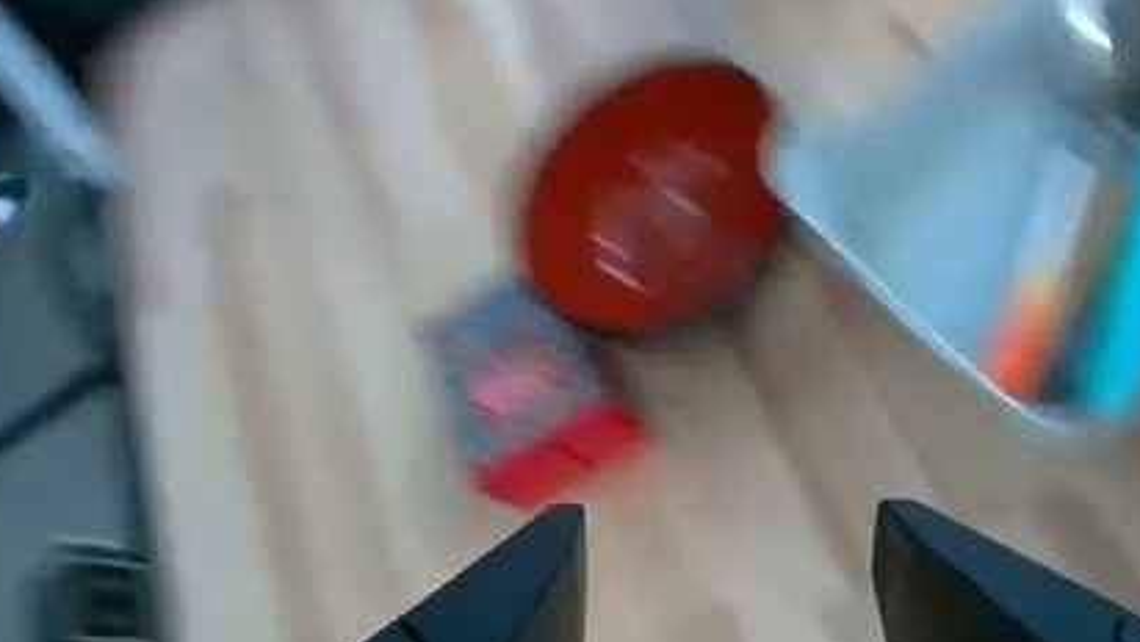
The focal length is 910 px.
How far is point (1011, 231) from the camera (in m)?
0.338
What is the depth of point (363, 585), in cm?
41.2
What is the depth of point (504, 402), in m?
0.356
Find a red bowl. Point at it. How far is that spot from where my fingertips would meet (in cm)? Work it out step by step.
Where the fingertips would meet: pixel (749, 553), depth: about 10.9 cm
Red bowl: pixel (651, 225), depth: about 36.6 cm
Forward = object depth - fingertip depth = 36.6 - 10.9 = 25.7 cm
Right of the fingertips: about -1.5 cm
Down from the fingertips: about -8.9 cm
Total distance = sqrt(forward^2 + right^2 + down^2) = sqrt(25.7^2 + (-1.5)^2 + (-8.9)^2) = 27.2 cm
